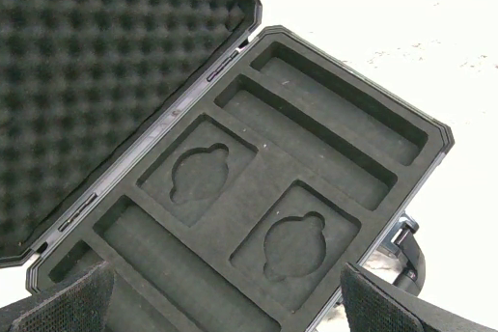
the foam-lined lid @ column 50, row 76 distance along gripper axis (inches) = 7.8
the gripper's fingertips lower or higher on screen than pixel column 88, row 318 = higher
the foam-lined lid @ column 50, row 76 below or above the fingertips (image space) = above
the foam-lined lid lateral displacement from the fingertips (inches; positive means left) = 5.8
